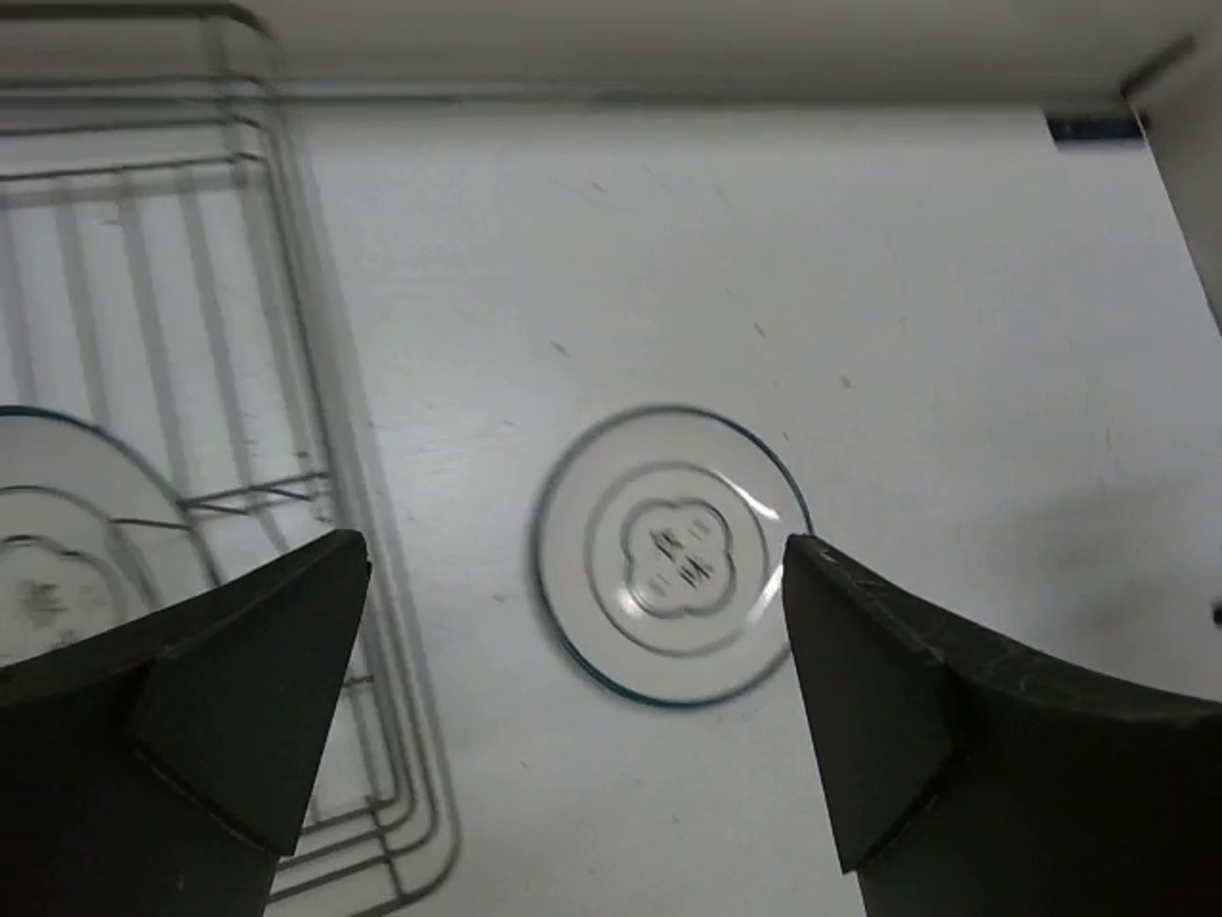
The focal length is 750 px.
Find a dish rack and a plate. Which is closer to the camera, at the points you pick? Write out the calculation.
Dish rack: at (172, 319), depth ≈ 41.4 cm
Plate: at (669, 514), depth ≈ 47.0 cm
Compare the depths: 41.4 < 47.0
Closer: dish rack
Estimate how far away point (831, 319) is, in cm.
53.4
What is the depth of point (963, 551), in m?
0.52
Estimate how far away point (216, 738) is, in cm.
9.4
